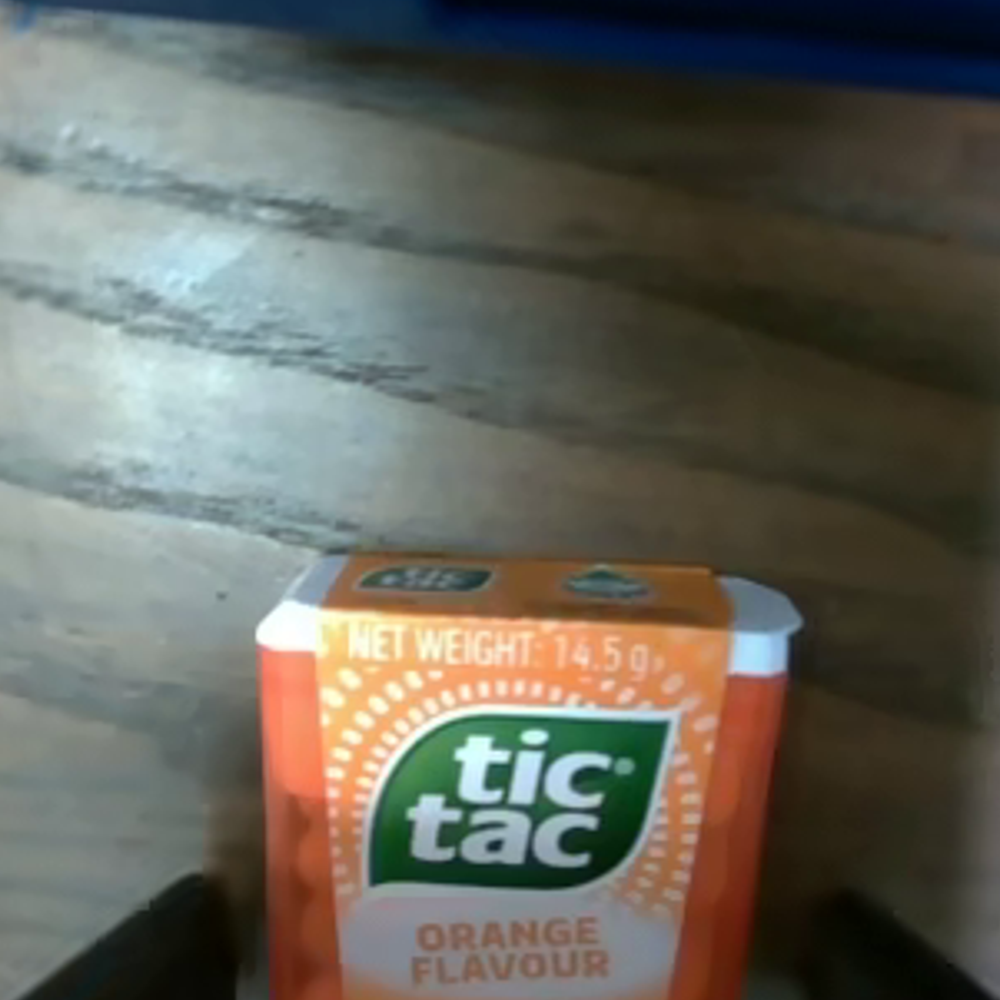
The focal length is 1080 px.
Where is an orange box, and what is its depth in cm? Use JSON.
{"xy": [516, 702], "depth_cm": 7.4}
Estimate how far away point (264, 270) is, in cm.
8.7
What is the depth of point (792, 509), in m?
0.090
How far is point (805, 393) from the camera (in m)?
0.088
